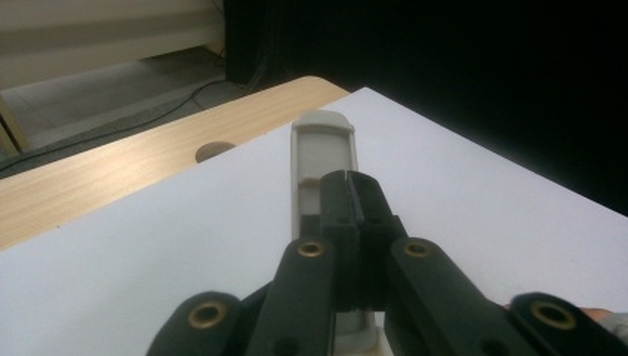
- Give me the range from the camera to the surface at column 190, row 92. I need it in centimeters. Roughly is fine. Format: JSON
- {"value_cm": 165}
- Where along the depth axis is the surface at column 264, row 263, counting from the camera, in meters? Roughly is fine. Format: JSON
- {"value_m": 0.24}
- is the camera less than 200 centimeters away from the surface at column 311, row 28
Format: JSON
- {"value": true}
